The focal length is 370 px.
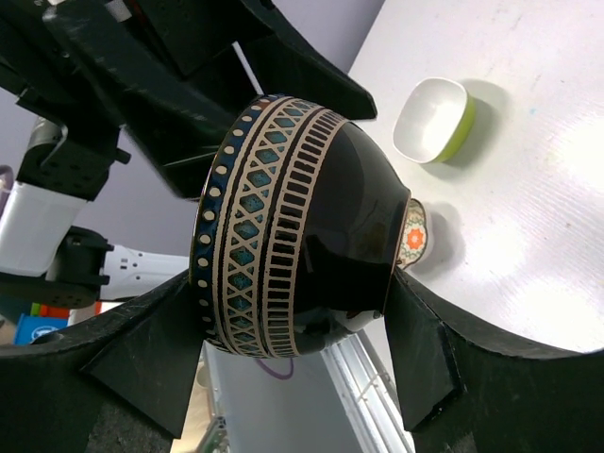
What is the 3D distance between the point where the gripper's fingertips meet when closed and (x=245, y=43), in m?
0.131

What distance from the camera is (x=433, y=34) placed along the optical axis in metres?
0.538

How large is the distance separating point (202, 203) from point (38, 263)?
0.409 metres

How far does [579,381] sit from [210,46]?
20.7 centimetres

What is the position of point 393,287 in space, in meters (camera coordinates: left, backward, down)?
(-0.029, -0.128, 0.022)

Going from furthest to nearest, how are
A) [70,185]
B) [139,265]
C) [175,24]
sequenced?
[139,265] > [70,185] > [175,24]

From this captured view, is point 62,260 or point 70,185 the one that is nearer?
point 70,185

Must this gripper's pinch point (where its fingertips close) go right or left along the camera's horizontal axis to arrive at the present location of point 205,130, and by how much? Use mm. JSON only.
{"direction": "left", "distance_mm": 36}

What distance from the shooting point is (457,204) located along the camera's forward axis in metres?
0.452

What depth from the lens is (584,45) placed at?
35.8 centimetres

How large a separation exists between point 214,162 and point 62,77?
174 mm

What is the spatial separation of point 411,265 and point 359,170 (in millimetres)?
393

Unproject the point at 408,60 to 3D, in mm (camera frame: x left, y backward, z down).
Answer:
(-155, -577, -256)

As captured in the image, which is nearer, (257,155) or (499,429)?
(499,429)

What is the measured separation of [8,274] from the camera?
411mm

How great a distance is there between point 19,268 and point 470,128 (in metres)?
0.548

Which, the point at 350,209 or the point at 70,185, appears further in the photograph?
the point at 70,185

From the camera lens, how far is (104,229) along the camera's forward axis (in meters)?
0.781

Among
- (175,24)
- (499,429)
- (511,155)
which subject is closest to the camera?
(499,429)

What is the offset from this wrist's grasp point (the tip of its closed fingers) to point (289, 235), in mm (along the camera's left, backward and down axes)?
(1, 40, -15)

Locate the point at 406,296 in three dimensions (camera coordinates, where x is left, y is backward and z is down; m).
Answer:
(-0.030, -0.113, 0.022)

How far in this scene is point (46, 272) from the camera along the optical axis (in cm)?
44.3

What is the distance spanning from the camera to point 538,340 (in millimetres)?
345

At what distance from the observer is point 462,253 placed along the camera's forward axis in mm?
433

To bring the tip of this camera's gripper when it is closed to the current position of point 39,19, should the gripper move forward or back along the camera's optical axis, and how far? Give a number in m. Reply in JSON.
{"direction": "forward", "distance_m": 0.049}

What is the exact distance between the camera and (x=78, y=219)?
2.465 feet

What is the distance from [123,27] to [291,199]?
11.0cm
